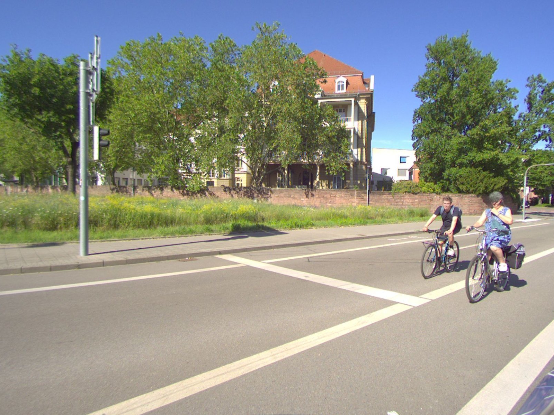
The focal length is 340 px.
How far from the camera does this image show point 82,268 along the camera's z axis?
7.65 m

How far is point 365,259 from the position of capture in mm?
9055

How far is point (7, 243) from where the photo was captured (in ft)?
31.5

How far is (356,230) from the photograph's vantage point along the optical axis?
16108 mm

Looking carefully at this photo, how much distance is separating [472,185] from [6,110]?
134ft

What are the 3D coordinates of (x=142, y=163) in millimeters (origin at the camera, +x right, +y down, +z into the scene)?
(-17127, -5475, 44117)

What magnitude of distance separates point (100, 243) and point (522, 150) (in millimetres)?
43986

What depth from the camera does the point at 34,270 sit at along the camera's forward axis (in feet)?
24.4

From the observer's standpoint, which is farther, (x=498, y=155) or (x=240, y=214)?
(x=498, y=155)

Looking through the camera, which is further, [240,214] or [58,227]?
[240,214]

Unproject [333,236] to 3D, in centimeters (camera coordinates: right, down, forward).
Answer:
(229, 111, 1374)

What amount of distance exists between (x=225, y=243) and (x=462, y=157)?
36.2 meters

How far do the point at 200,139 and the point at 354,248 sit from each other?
2660cm

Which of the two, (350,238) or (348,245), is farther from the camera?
(350,238)

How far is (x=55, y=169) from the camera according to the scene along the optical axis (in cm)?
5766

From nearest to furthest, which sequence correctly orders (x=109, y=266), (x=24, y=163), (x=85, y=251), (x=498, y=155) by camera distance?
(x=109, y=266) < (x=85, y=251) < (x=498, y=155) < (x=24, y=163)

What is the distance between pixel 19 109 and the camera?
2065 cm

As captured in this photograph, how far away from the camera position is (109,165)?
42.1 metres

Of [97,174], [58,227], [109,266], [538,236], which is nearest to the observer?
[109,266]

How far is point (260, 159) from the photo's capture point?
4420cm

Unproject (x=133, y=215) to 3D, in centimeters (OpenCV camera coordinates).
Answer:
(-547, 28, 1321)

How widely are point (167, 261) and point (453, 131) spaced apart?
152 ft

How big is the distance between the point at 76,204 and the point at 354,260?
38.3 feet
